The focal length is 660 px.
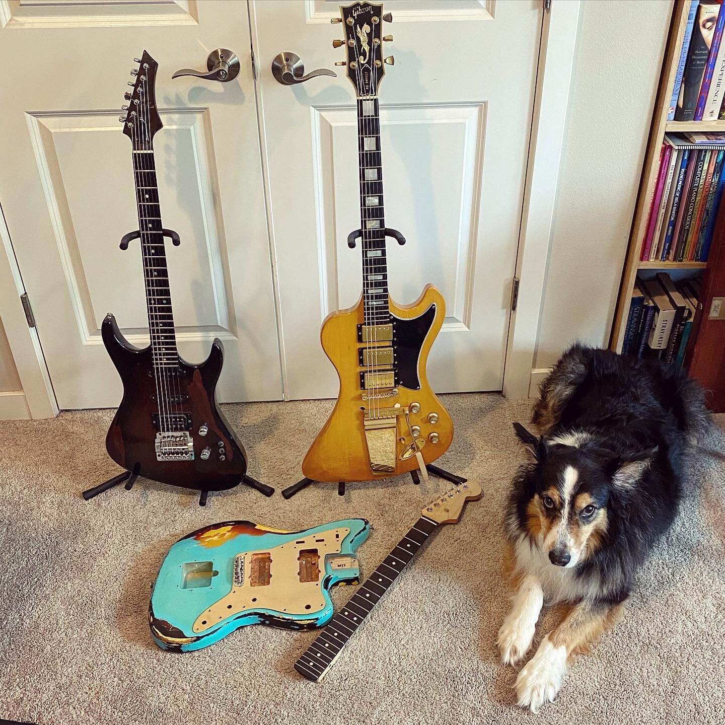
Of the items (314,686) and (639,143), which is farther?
(639,143)

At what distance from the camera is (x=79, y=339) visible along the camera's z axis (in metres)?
2.07

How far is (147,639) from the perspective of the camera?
57.7 inches

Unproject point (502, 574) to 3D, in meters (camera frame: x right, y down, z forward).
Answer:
(0.34, 0.52, 1.61)

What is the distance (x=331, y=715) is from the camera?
131 cm

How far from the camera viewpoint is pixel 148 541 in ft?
5.63

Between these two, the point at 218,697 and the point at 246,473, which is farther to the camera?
the point at 246,473

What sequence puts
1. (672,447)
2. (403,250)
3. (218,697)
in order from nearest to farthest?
(218,697) → (672,447) → (403,250)

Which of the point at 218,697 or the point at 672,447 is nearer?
the point at 218,697

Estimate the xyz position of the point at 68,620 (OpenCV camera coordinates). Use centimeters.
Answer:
(-68, 59, 151)

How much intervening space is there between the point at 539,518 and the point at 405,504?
0.46 m

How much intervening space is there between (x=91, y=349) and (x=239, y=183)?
74cm

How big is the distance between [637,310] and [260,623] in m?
1.49

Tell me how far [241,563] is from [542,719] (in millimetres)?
734

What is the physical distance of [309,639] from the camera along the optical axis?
146 centimetres

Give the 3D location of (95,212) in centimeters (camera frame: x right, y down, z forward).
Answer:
(-76, -43, 187)

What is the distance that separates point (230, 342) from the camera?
6.91 feet

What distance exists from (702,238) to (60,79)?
6.10 feet

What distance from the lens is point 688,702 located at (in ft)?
4.37

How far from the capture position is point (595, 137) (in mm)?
1837

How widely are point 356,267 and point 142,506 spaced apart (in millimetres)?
929

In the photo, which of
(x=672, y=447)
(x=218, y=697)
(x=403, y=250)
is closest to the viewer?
(x=218, y=697)

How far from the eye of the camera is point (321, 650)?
1.41 meters
